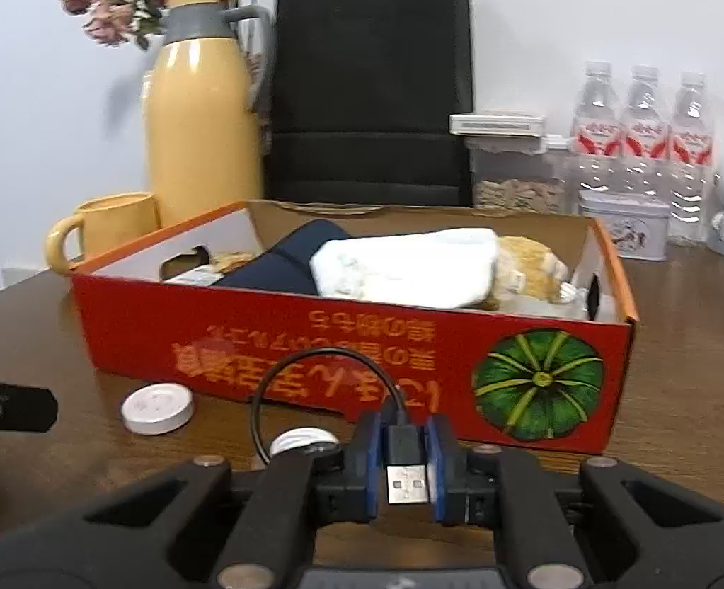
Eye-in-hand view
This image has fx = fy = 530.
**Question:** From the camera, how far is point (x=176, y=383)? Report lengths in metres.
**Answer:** Around 0.299 metres.

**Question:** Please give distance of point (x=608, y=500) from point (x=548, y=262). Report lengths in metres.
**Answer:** Around 0.240 metres.

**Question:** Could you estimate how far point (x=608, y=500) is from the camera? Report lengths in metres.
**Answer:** Around 0.071 metres.

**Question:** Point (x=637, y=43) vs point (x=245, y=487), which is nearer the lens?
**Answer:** Point (x=245, y=487).

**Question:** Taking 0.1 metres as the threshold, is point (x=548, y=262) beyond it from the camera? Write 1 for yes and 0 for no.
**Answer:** 1

